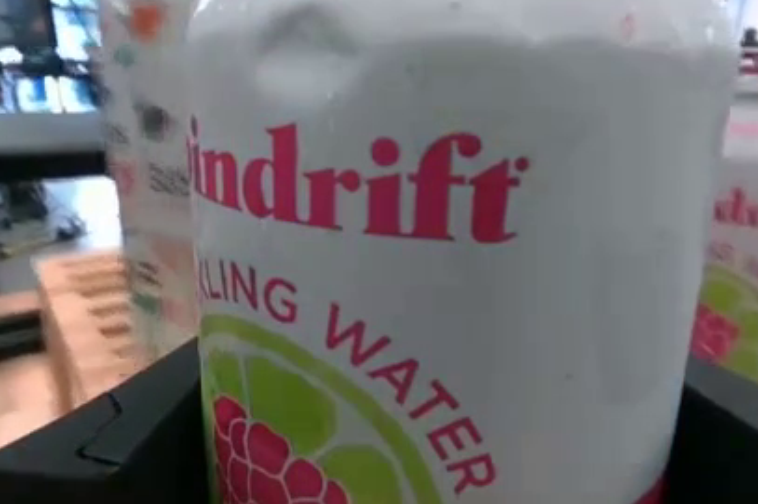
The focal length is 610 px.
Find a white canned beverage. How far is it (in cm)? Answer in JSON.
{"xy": [466, 53], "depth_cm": 5.1}
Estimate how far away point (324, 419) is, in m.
0.064
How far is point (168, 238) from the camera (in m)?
0.158
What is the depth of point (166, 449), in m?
0.070
